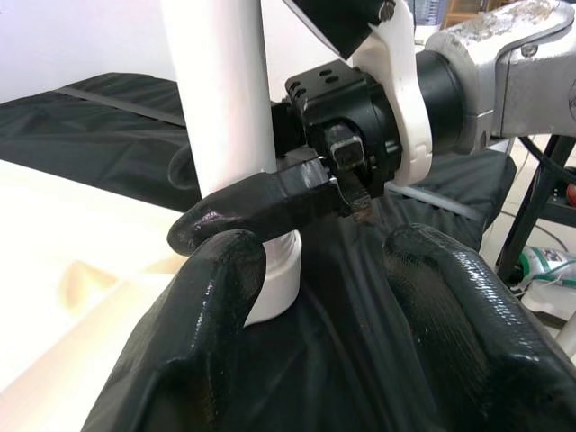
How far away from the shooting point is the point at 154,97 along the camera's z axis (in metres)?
0.50

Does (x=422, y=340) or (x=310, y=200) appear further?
(x=310, y=200)

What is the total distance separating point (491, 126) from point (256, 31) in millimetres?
108

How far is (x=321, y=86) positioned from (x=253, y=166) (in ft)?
0.14

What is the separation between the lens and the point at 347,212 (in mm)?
149

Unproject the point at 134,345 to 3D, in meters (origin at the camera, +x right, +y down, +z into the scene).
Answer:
(-0.027, 0.022, 0.061)

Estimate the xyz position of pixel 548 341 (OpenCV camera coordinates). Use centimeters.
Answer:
(3.8, 2.0, 5.7)

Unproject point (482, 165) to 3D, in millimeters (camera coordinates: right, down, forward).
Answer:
(168, -43, 335)

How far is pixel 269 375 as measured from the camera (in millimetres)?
166

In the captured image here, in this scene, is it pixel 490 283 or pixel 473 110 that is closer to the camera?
pixel 490 283

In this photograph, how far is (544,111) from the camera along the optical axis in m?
0.16

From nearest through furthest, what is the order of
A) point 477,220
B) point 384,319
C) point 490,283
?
point 490,283
point 384,319
point 477,220

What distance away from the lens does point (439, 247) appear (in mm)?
76

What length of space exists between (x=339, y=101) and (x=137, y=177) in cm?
22.9

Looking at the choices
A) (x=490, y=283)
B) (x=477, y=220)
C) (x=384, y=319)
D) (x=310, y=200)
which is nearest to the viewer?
(x=490, y=283)

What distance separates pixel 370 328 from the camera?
0.18m

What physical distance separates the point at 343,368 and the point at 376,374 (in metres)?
0.01

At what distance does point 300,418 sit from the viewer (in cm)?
14.8

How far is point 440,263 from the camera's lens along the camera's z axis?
7.2 centimetres

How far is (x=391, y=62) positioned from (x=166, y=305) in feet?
0.38

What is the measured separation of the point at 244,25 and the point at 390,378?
6.13 inches

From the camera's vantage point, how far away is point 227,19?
132 mm
